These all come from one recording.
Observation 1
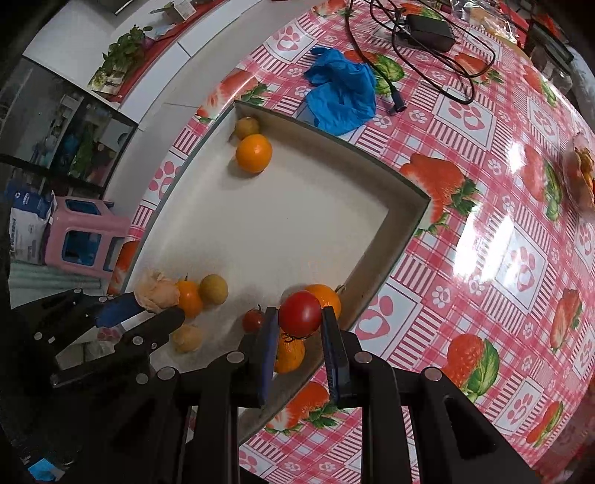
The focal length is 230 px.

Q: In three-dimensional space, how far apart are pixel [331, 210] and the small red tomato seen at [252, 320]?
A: approximately 11.3 cm
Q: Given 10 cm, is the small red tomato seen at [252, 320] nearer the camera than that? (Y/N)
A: N
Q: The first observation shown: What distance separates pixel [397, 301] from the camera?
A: approximately 17.6 cm
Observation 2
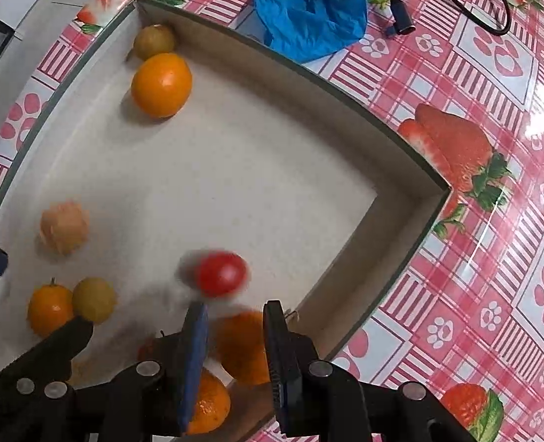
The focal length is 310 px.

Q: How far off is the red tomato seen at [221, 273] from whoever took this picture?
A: approximately 13.8 cm
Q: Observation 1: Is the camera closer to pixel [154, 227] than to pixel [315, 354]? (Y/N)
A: N
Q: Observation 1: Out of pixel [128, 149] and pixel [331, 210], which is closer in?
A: pixel [331, 210]
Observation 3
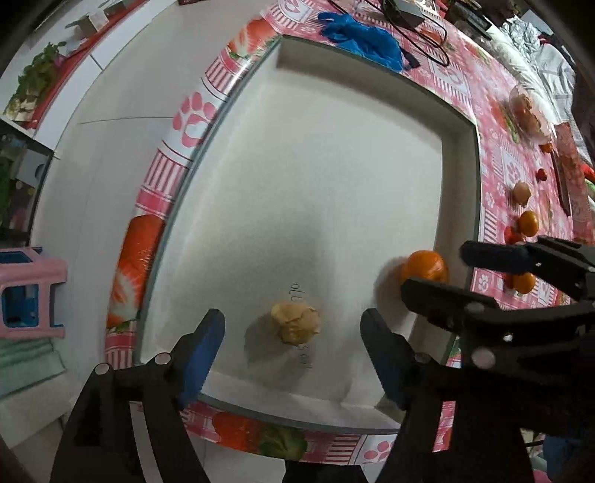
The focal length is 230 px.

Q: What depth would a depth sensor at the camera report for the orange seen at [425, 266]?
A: approximately 13.6 cm
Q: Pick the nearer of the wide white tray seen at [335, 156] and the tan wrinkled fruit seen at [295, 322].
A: the tan wrinkled fruit
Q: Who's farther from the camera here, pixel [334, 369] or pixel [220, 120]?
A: pixel [334, 369]
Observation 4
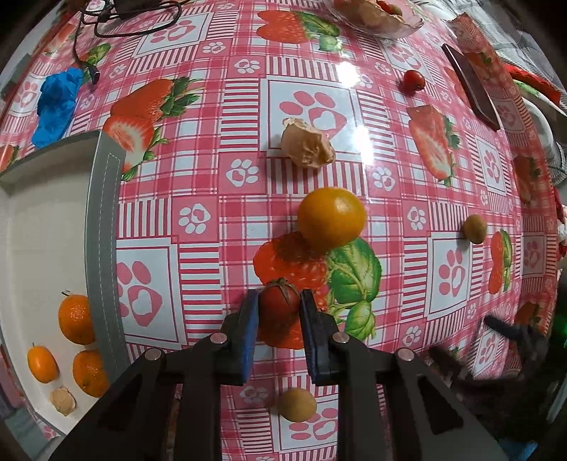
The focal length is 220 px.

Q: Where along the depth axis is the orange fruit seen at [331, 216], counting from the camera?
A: approximately 10.2 cm
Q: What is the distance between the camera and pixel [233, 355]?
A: approximately 6.9 cm
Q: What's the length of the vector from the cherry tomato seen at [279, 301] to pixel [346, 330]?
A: approximately 5.9 cm
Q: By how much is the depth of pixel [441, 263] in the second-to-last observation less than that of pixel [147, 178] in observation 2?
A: 2.9 cm
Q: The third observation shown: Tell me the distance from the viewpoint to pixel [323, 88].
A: approximately 16.8 cm
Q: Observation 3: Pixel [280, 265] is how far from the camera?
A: approximately 15.4 cm
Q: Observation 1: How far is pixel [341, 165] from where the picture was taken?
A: approximately 19.0 cm
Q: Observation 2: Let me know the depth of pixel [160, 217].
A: approximately 16.3 cm
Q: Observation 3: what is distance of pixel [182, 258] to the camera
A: approximately 14.8 cm
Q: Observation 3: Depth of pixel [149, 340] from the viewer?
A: approximately 12.4 cm
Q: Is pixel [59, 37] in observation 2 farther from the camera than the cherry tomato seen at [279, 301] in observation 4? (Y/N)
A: Y
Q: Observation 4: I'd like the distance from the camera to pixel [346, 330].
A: approximately 13.3 cm
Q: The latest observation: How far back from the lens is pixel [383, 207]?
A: approximately 13.7 cm
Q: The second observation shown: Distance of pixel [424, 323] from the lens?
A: approximately 15.1 cm
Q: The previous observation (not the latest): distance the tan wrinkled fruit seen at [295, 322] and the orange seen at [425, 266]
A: approximately 9.4 cm
